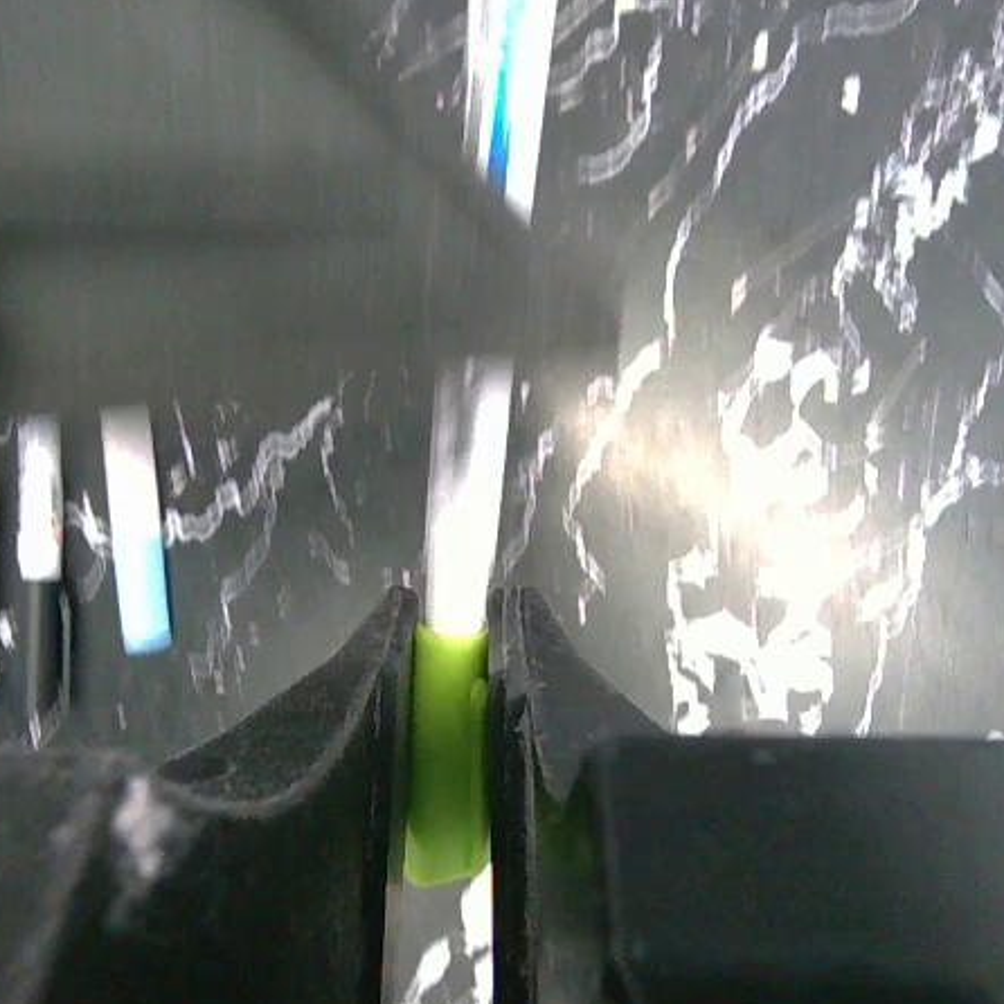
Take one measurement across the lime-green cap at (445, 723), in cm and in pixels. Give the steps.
True size ≈ 3.4 cm
Endpoints: (445, 635), (445, 881)
Apparent size = 881 − 635 = 246 px
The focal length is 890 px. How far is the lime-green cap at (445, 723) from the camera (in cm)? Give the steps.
Depth = focal length × true size / apparent size = 890 × 3.4 / 246 = 12.3 cm
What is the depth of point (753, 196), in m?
0.24
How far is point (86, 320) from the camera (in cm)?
8.6
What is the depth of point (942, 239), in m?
0.23
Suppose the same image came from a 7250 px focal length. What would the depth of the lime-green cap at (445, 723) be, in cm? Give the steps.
Depth = focal length × true size / apparent size = 7250 × 3.4 / 246 = 100.2 cm
